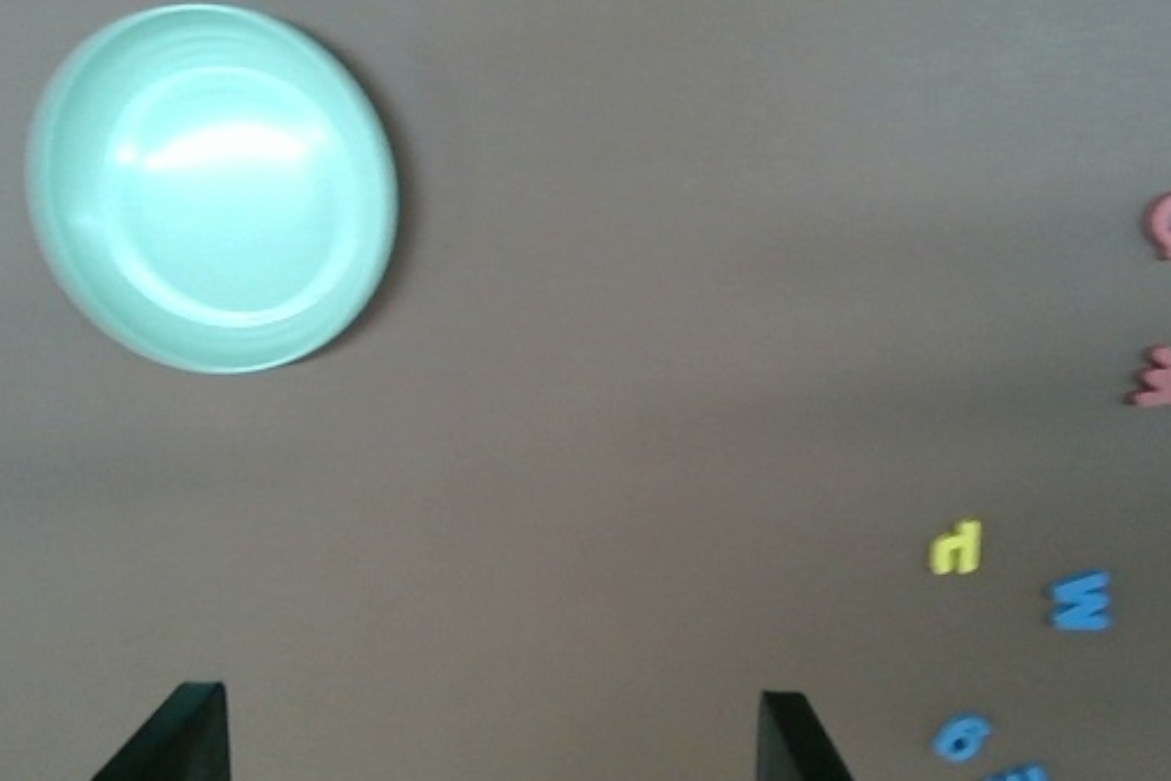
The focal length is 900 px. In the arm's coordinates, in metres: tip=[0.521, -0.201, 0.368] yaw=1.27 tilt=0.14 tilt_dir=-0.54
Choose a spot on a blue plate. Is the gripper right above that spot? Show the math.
Blue plate: pixel (214, 203)
Spot straight below the gripper: (554, 355)
Gap right in the image ≈ -0.191 m
Gap up in the image ≈ 0.094 m
Image right, in the arm's axes = (cos(yaw), sin(yaw)) = (cos(1.27), sin(1.27)) = (0.296, 0.955)
Image up, in the arm's axes = (-sin(yaw), cos(yaw)) = (-0.955, 0.296)
Move = gap right × image right + gap up × image up = -0.191 × (0.296, 0.955) + 0.094 × (-0.955, 0.296) = (-0.146, -0.155) m
Target = tip + move = (0.521, -0.201) + (-0.146, -0.155) = (0.375, -0.356) m
Length of the move = √((-0.146)² + (-0.155)²) = 0.213 m
Lined up (within 0.02 m)? 0.213 ≥ 0.02, so no
